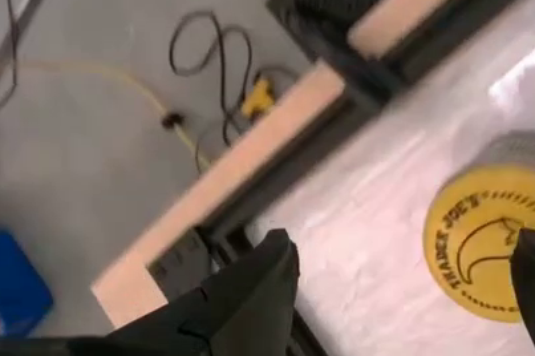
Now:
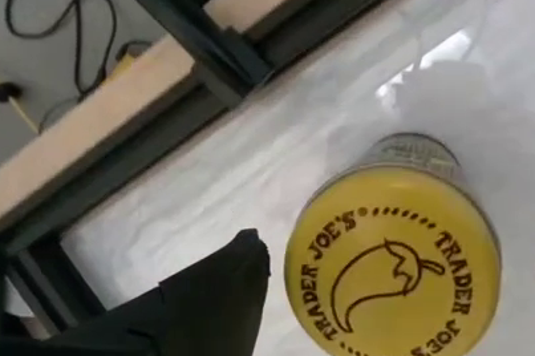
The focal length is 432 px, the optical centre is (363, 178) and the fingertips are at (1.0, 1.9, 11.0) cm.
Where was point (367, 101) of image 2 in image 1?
[489, 101]
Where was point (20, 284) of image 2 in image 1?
[221, 263]
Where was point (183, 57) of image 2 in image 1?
[334, 82]
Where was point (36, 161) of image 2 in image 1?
[228, 171]
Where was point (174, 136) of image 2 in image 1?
[329, 144]
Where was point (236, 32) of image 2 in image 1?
[377, 55]
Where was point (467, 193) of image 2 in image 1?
out of view
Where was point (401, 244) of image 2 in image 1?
[514, 220]
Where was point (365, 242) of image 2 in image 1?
[486, 217]
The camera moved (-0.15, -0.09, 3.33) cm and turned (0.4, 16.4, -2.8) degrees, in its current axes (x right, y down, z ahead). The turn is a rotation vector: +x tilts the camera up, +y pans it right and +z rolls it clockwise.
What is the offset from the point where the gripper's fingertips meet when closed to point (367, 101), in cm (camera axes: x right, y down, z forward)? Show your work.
In image 1: (489, 101)
Lens distortion: small
With the camera's turn undone = (489, 101) rotated by (-0.4, -16.4, 2.8) degrees = (365, 110)
Disparity in y = 110 - 101 = 9 px, too small to triangulate
Depth ≈ 18.7 cm
Right of the camera = (x - centre x) · depth / focal length = (367 - 363) · 18.7 / 432 = 0.2 cm
Down from the camera = (y - centre y) · depth / focal length = (101 - 178) · 18.7 / 432 = -3.3 cm
From the fingertips = (right, down, depth) - fingertips = (0.2, -3.3, 18.7) - (1.0, 1.9, 11.0) = (-0.8, -5.2, 7.7) cm
Would the fingertips close on that exact spot? no
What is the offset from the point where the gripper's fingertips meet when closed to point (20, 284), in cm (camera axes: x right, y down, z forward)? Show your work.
In image 1: (221, 263)
Lens distortion: small, but the shift is too small to rely on once the turn is undone
Depth ≈ 20.2 cm
Right of the camera ≈ -16.3 cm
Down from the camera ≈ 5.1 cm
From the fingertips = (right, down, depth) - fingertips = (-16.3, 5.1, 20.2) - (1.0, 1.9, 11.0) = (-17.3, 3.2, 9.2) cm
Would the fingertips close on that exact spot? no
